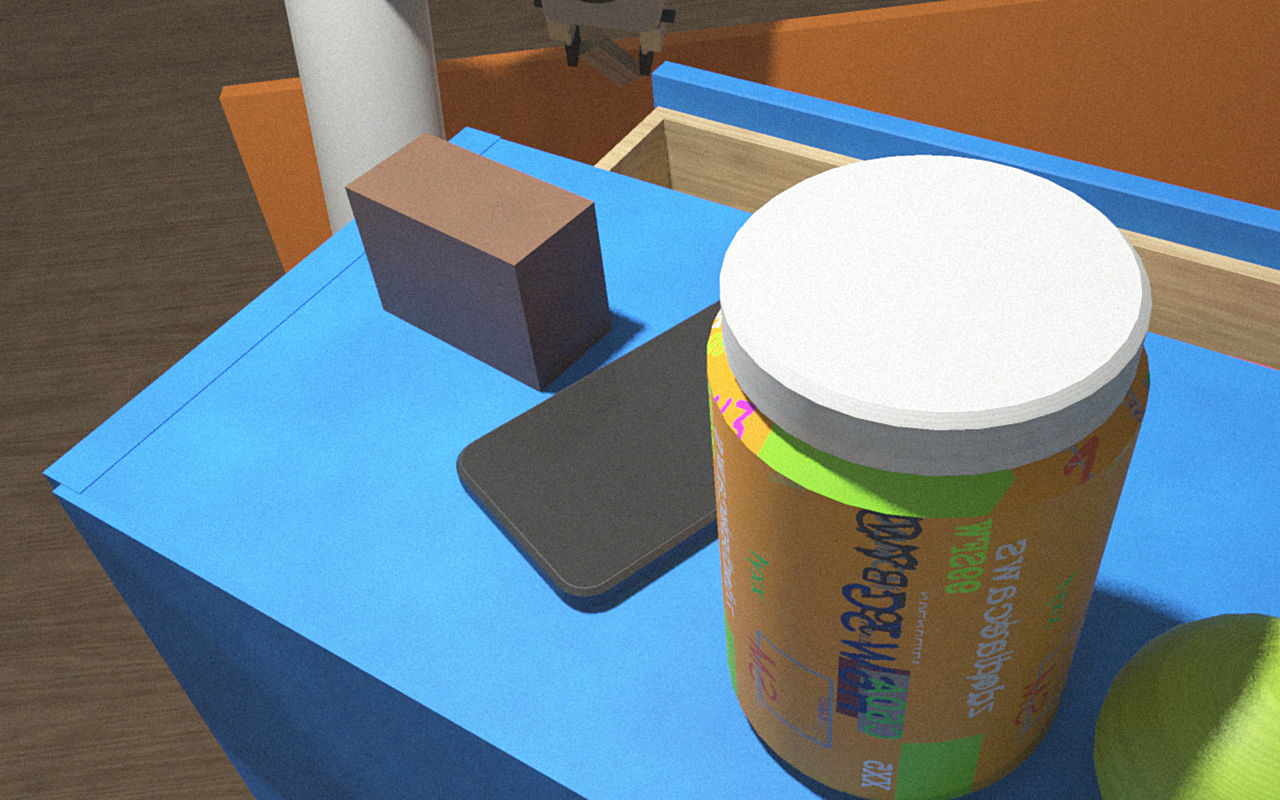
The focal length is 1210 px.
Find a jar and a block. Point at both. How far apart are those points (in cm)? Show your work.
Jar: pixel (918, 463), depth ~ 19.8 cm
Block: pixel (484, 258), depth ~ 35.8 cm
Difference in the image plane ~ 10.5 cm
Depth difference = 35.8 - 19.8 = 16.0 cm
Total distance = sqrt(difference in the image plane**2 + depth difference**2) = sqrt(10.5**2 + 16.0**2) = 19.1 cm
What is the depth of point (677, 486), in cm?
34.2
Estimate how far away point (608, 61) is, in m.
0.97
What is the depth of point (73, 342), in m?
2.46
